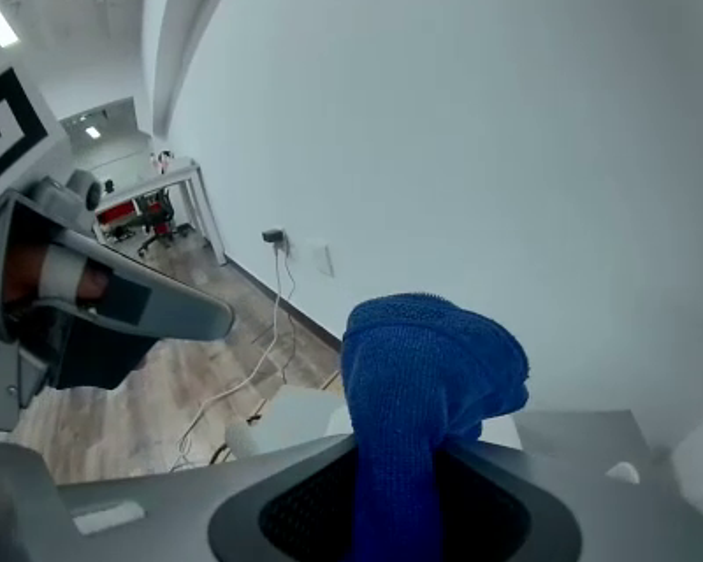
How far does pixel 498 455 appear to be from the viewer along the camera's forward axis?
68 mm

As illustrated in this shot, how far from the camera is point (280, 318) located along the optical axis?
1.15m

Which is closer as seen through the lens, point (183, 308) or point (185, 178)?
point (183, 308)

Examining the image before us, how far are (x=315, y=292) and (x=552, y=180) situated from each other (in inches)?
28.57

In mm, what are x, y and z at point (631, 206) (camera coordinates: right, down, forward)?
(271, -85, 174)

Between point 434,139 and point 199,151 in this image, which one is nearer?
point 434,139

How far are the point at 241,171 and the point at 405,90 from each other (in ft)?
2.80

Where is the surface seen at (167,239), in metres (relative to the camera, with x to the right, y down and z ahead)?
(-2.427, -0.572, 3.315)

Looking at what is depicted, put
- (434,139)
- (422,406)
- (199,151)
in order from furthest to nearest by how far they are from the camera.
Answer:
(199,151) → (434,139) → (422,406)

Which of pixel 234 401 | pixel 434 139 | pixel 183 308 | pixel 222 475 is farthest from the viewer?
pixel 234 401

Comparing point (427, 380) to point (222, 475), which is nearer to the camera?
point (222, 475)

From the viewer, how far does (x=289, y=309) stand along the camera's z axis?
114.1cm

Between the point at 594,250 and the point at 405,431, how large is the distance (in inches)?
11.66

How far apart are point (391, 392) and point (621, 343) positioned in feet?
1.09

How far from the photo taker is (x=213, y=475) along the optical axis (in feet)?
0.21

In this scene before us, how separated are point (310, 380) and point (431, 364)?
786 millimetres

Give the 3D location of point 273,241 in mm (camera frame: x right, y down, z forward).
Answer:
(-257, -130, 884)

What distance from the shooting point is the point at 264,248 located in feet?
3.67

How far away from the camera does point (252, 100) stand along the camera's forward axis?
750 millimetres

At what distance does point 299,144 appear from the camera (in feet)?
2.05

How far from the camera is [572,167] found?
0.700ft

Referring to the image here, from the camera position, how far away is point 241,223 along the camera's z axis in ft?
4.17

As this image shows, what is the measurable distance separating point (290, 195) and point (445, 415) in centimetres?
75.2
